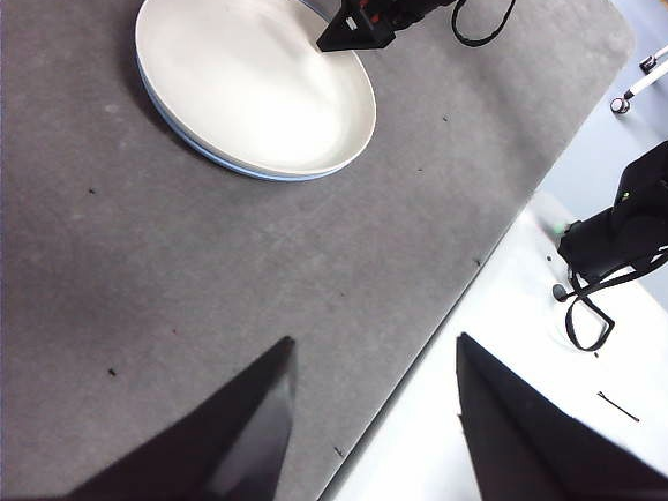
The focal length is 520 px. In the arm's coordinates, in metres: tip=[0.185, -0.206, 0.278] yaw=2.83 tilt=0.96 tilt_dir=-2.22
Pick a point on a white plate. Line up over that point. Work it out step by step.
White plate: at (248, 68)
Where the gripper would land: (203, 464)
Gap right in the image ~ -0.016 m (measured in the arm's xy plane; from this camera angle, the point appears right of the landing spot)
Gap up in the image ~ 0.313 m
Image right, in the arm's axes = (cos(yaw), sin(yaw)) = (cos(2.83), sin(2.83)) = (-0.952, 0.307)
Image up, in the arm's axes = (-sin(yaw), cos(yaw)) = (-0.307, -0.952)
Move = gap right * image right + gap up * image up = -0.016 * (-0.952, 0.307) + 0.313 * (-0.307, -0.952) = (-0.081, -0.303) m
New position = tip + move = (0.185, -0.206) + (-0.081, -0.303) = (0.104, -0.509) m
Length of the move = sqrt((-0.081)**2 + (-0.303)**2) = 0.314 m
Lined up to begin with (within 0.02 m)? 0.314 >= 0.02, so no
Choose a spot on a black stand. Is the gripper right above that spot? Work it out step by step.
Black stand: at (635, 211)
Where the gripper would land: (203, 464)
Gap right in the image ~ 0.319 m
Gap up in the image ~ 0.205 m
Image right, in the arm's axes = (cos(yaw), sin(yaw)) = (cos(2.83), sin(2.83)) = (-0.952, 0.307)
Image up, in the arm's axes = (-sin(yaw), cos(yaw)) = (-0.307, -0.952)
Move = gap right * image right + gap up * image up = 0.319 * (-0.952, 0.307) + 0.205 * (-0.307, -0.952) = (-0.367, -0.097) m
New position = tip + move = (0.185, -0.206) + (-0.367, -0.097) = (-0.182, -0.303) m
Length of the move = sqrt((-0.367)**2 + (-0.097)**2) = 0.380 m
Lined up (within 0.02 m)? 0.380 >= 0.02, so no
